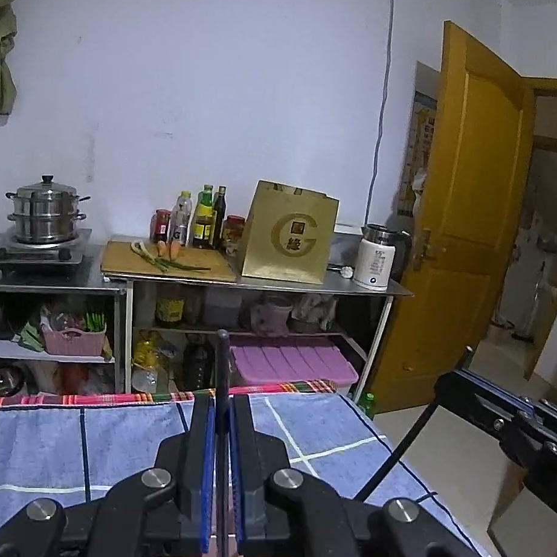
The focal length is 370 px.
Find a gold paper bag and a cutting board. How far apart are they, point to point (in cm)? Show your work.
Gold paper bag: pixel (290, 222), depth ~ 117.2 cm
Cutting board: pixel (119, 260), depth ~ 119.6 cm
Offset across the image ~ 57.6 cm
Depth offset = 119.6 - 117.2 = 2.4 cm
Total distance = sqrt(offset across the image**2 + depth offset**2) = sqrt(57.6**2 + 2.4**2) = 57.6 cm
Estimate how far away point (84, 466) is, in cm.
46.4
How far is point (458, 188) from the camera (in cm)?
133.6
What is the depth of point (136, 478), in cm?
7.9
